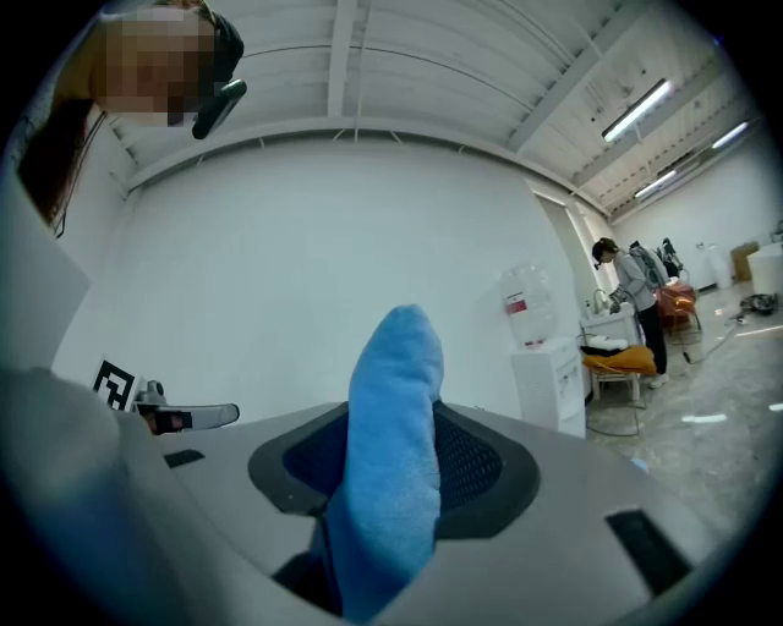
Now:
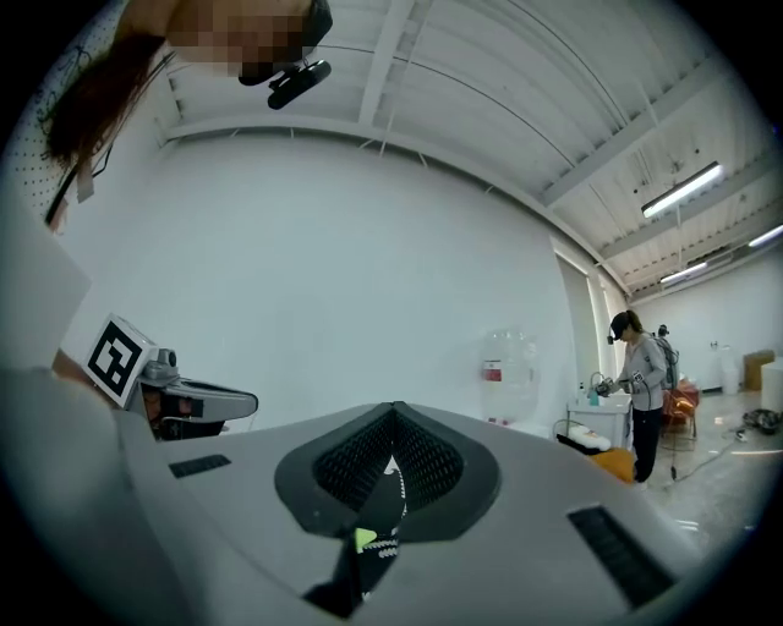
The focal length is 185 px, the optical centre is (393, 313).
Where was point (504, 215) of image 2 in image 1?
[480, 170]
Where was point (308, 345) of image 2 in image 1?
[364, 326]
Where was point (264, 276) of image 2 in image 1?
[298, 279]
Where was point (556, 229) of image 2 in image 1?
[528, 170]
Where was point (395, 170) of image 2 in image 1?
[374, 151]
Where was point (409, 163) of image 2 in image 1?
[383, 142]
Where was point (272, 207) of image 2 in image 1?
[275, 214]
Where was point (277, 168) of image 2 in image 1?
[261, 177]
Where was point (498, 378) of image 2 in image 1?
[523, 307]
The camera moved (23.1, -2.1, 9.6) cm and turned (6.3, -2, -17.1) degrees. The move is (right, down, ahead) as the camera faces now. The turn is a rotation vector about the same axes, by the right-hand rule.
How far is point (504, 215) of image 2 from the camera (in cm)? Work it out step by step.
In image 1: (480, 170)
Lens distortion: too large to triangulate
Depth by eye ≈ 143.3 cm
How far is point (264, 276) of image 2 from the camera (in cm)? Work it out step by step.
In image 1: (298, 279)
Lens distortion: too large to triangulate
Depth by eye ≈ 75.8 cm
